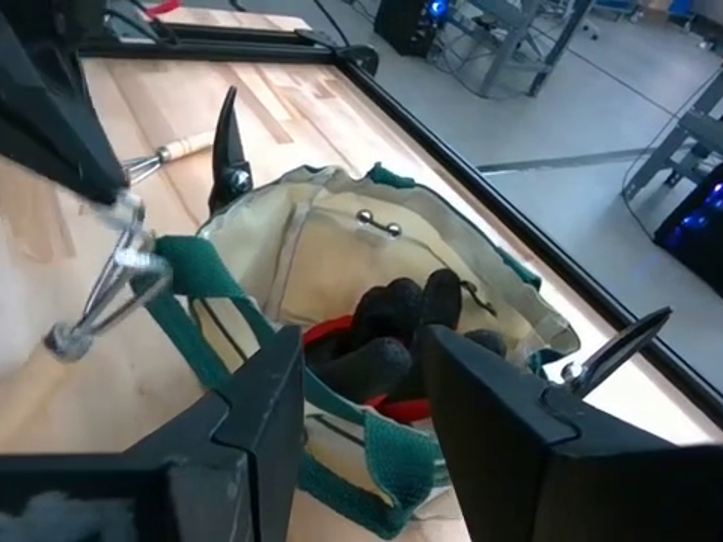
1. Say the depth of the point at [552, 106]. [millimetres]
3589
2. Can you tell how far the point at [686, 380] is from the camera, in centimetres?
47.7
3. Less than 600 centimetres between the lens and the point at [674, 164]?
Yes
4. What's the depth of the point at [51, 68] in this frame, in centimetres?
16.4
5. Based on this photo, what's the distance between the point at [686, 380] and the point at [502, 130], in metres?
2.784
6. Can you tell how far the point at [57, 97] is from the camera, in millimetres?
153
